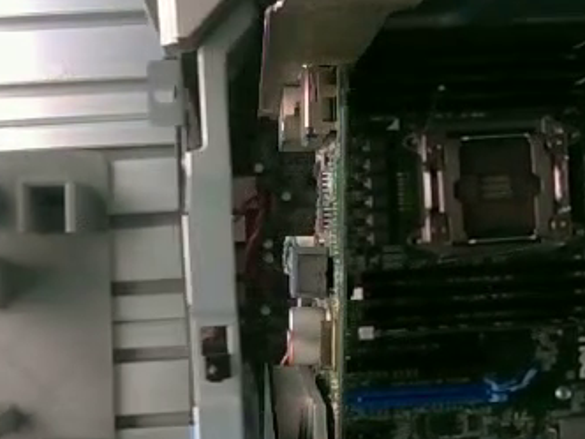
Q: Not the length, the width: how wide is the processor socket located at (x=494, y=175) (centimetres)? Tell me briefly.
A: Around 8.5 centimetres across.
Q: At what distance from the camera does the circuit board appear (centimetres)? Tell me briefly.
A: Around 39.8 centimetres.
